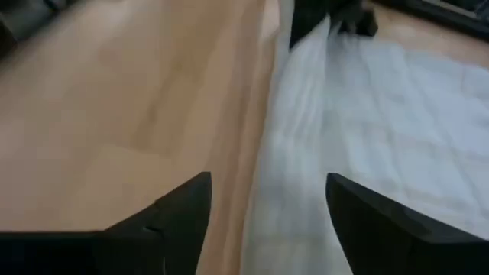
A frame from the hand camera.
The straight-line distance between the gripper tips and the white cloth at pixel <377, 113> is 20.4 centimeters.
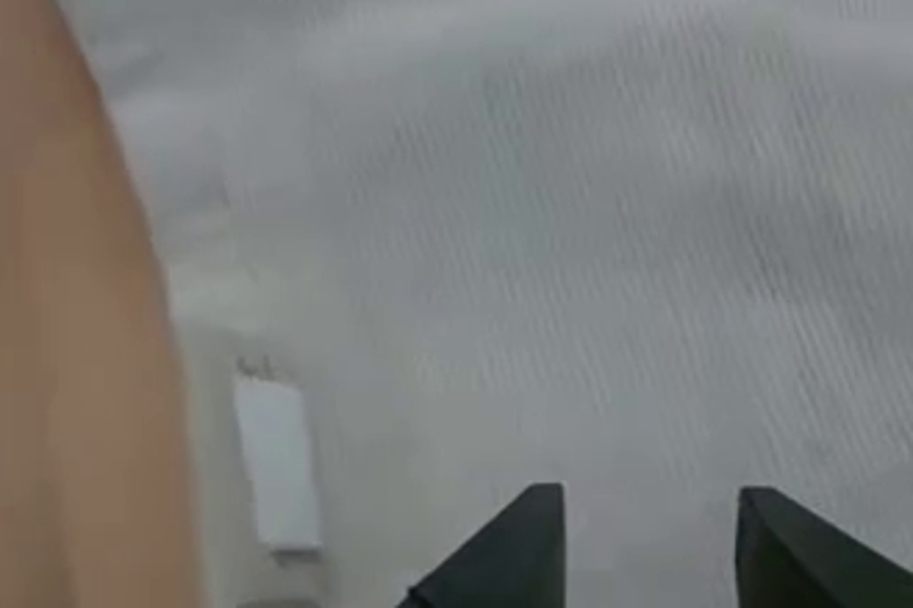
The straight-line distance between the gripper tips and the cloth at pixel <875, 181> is 8.1 centimeters.
